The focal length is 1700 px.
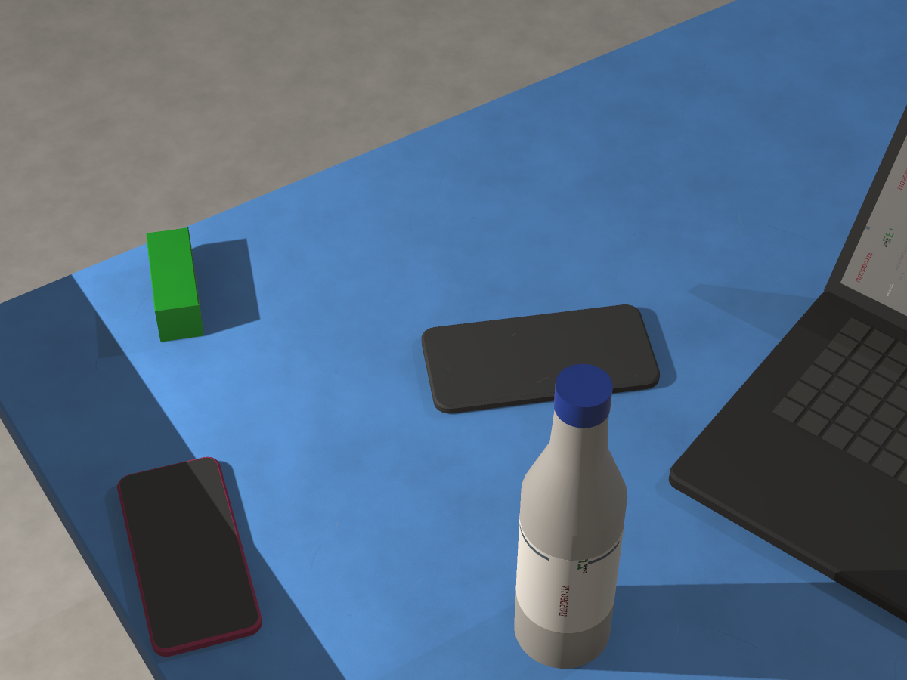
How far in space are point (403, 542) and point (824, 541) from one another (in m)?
0.27

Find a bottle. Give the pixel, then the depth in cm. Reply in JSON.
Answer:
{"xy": [571, 529], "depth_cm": 93.6}

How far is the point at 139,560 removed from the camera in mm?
1084

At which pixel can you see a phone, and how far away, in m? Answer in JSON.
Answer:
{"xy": [534, 357], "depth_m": 1.201}

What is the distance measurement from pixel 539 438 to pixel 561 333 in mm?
92

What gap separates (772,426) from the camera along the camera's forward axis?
3.785 ft

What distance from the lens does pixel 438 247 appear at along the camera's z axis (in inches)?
50.64

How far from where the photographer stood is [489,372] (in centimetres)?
119.1

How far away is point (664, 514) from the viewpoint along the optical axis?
1.12 m

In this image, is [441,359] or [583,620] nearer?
[583,620]

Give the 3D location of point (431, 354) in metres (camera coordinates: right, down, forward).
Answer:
(-0.016, 0.010, 1.202)

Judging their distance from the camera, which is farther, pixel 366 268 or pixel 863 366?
pixel 366 268

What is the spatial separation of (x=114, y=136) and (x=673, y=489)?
1.72 m

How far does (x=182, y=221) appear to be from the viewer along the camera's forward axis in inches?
99.68

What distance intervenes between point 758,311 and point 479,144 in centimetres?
27.3

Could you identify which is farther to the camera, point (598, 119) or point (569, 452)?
point (598, 119)

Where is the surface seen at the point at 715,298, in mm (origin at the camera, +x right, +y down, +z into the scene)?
(193, -30, 1251)

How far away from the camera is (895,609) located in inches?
41.72

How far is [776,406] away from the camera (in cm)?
116.6
